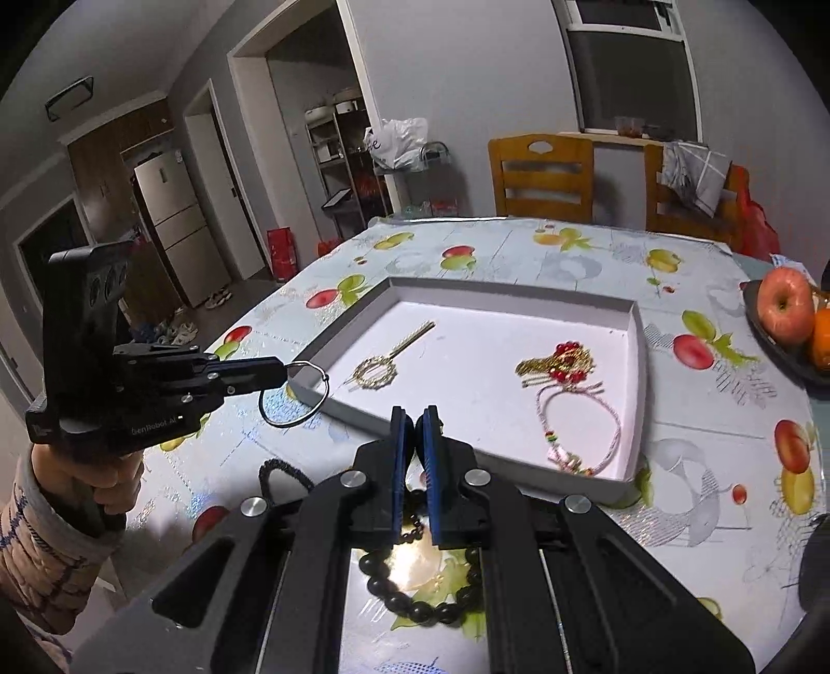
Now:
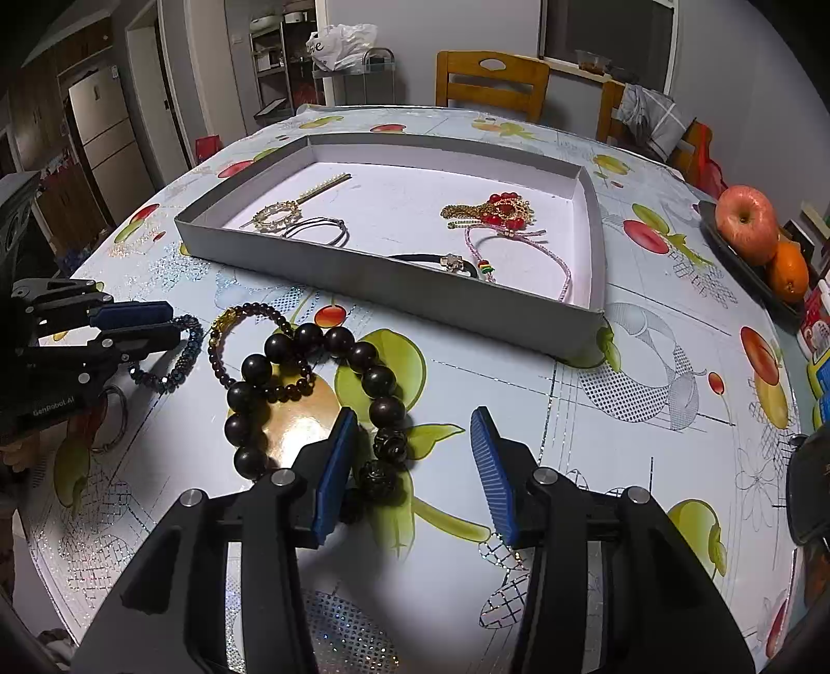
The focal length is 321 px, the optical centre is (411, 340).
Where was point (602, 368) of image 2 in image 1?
[637, 506]
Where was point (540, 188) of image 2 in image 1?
[599, 324]
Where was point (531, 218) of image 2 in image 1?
[591, 366]
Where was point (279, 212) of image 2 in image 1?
[375, 367]
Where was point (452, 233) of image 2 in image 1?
[525, 393]
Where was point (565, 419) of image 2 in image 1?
hidden
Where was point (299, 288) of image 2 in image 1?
hidden
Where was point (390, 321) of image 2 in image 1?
hidden
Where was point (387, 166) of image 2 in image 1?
[465, 309]
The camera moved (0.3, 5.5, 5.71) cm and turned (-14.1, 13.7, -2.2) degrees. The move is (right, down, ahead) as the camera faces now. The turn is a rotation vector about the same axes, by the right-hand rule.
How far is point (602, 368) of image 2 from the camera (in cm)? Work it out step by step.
Same point in image 1: (637, 506)
Lens distortion: too large to triangulate
Depth by eye: about 14.3 cm
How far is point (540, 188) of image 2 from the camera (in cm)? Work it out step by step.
Same point in image 1: (599, 324)
Lens distortion: too large to triangulate
Depth by eye: about 25.2 cm
